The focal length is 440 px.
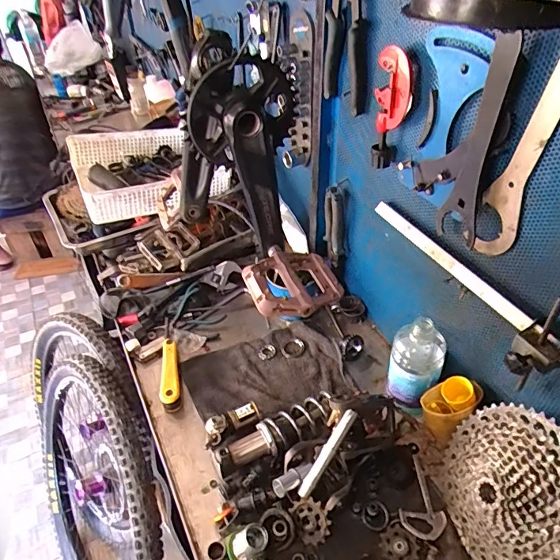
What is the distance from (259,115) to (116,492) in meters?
1.07

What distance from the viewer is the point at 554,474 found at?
1.523 ft

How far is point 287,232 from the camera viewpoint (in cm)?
91.2

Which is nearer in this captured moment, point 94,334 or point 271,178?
point 271,178

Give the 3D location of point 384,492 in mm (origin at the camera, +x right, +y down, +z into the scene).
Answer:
(142, 287, 597)

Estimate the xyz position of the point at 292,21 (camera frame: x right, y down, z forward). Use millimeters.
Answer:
(20, -420, 718)

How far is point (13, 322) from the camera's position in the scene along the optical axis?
2.06 metres

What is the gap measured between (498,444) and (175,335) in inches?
21.29

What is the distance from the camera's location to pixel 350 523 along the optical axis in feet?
1.85

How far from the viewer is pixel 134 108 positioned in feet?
5.51

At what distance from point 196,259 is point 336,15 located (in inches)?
19.17

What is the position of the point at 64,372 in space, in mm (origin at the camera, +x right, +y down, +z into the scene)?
(-571, 244, 1168)

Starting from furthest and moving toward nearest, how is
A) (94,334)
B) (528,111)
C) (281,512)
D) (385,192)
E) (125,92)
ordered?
1. (125,92)
2. (94,334)
3. (385,192)
4. (281,512)
5. (528,111)

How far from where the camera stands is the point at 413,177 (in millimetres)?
574

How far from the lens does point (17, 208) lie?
1965mm

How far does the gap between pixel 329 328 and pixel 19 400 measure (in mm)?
1479

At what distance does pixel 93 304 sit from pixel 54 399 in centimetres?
92.6

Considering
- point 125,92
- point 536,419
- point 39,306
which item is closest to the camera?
point 536,419

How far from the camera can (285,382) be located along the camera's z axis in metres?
0.75

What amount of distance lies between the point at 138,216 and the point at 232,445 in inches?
21.76

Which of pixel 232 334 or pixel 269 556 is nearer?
pixel 269 556

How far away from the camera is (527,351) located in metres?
0.46

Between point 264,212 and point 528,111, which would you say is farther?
point 264,212
